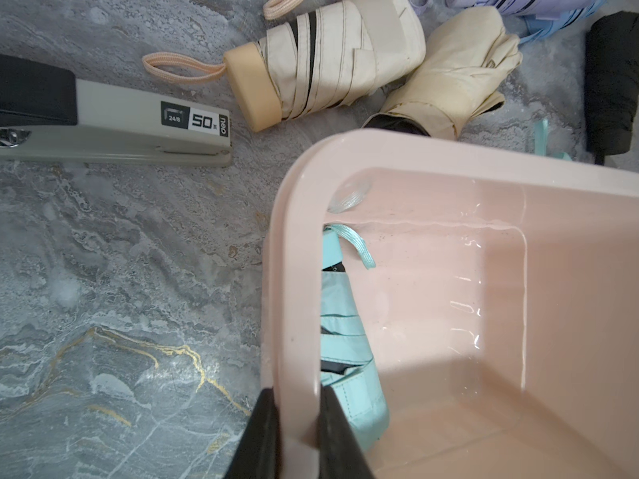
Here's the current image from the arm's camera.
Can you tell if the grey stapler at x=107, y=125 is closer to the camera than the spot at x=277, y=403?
No
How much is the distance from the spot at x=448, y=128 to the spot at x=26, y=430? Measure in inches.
~13.9 inches
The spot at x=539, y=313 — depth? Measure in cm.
~26.3 centimeters
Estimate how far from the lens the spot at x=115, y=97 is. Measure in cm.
~13.6 centimeters
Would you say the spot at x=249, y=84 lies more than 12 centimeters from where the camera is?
Yes
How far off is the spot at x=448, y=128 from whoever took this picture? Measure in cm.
~22.1 centimeters
